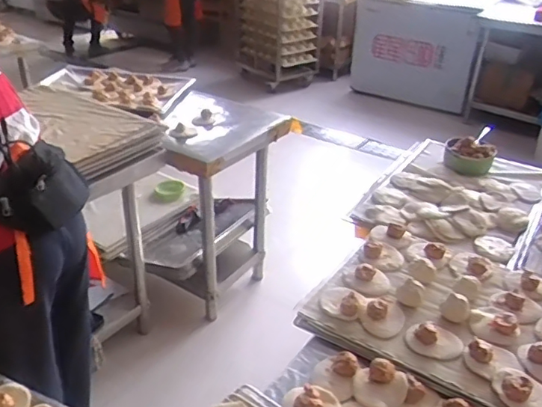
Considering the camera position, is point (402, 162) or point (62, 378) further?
point (402, 162)

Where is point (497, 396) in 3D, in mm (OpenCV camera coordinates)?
(367, 313, 862)

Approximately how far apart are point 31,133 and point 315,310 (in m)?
0.69

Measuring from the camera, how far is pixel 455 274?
45.42 inches

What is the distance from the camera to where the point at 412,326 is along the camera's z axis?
3.278 feet

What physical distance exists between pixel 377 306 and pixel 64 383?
776mm

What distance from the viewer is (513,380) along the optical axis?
866mm

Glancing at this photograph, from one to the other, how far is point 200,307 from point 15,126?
1.24 m

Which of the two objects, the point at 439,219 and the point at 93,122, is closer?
the point at 439,219

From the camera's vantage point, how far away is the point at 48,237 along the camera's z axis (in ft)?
3.58

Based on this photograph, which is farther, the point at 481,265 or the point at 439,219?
the point at 439,219

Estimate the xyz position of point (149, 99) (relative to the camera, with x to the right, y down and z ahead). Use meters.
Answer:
(-0.495, -0.424, 2.164)

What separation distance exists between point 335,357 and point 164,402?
1164mm

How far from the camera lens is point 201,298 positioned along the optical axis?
2.14 metres

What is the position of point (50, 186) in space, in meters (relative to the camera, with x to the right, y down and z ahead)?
(-0.445, -0.034, 1.073)

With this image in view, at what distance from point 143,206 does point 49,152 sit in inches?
57.57

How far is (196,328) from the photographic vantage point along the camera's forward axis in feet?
6.98

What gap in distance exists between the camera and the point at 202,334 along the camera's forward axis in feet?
6.95

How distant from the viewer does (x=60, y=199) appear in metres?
1.09

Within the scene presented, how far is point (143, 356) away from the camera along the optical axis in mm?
2028

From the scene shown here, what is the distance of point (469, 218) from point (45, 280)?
39.17 inches

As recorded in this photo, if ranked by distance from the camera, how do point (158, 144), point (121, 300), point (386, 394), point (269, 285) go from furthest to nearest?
point (269, 285) → point (121, 300) → point (158, 144) → point (386, 394)

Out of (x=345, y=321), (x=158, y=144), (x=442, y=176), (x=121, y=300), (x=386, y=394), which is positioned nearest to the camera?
(x=386, y=394)
